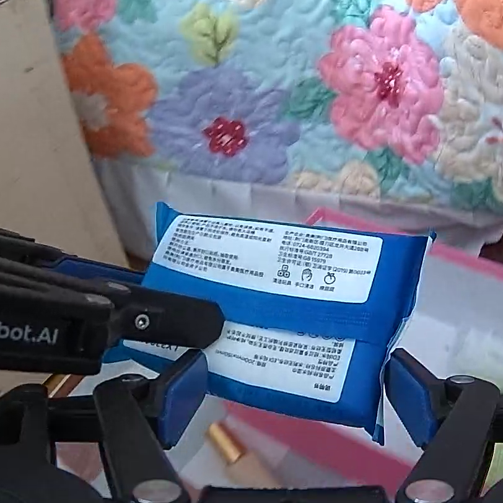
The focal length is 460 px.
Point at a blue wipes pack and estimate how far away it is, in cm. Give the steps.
Position in the image: (316, 305)
Edge pixels: (250, 405), (293, 225)
Size in pixels = sqrt((293 - 250)^2 + (405 - 225)^2) = 185 px
Physical size: about 5.8 cm
Distance from the camera = focal length * physical size / size in pixels = 460 * 5.8 / 185 = 14.4 cm
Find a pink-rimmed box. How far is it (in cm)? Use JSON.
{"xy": [471, 299], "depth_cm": 43.2}
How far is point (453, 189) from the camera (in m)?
0.415
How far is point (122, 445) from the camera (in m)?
0.068
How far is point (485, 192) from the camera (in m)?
0.390
